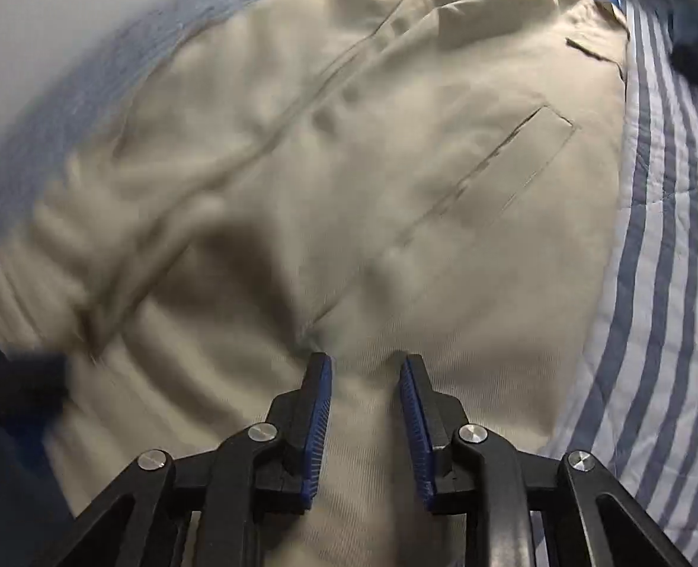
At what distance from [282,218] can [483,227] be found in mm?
76

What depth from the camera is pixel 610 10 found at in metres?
0.199

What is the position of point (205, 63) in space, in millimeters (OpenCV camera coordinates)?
(-94, -141, 192)

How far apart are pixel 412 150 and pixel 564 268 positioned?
0.080 m

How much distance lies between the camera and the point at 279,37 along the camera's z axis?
0.661ft

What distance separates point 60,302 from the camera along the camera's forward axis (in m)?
0.127

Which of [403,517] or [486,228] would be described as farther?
[486,228]

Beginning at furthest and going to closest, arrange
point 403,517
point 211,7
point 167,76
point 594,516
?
point 211,7
point 167,76
point 403,517
point 594,516

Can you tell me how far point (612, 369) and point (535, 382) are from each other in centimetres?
3.8

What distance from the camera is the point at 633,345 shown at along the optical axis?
0.115 metres

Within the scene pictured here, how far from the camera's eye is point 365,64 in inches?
6.91

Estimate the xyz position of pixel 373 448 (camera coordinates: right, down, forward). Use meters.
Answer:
(0.007, 0.051, 0.105)

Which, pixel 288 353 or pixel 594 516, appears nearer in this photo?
pixel 594 516

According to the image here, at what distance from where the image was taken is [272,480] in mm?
72

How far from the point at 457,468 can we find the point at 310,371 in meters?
0.052

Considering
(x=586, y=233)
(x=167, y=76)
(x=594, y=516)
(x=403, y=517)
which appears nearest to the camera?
(x=594, y=516)

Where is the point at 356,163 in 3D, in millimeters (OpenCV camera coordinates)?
(3, -50, 147)

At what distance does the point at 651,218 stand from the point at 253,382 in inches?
7.90

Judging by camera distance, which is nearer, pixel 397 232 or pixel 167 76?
pixel 397 232

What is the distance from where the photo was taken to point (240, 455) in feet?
0.237

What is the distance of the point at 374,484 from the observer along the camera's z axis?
100 millimetres

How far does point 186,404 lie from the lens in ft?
0.373

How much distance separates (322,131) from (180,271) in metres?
0.088
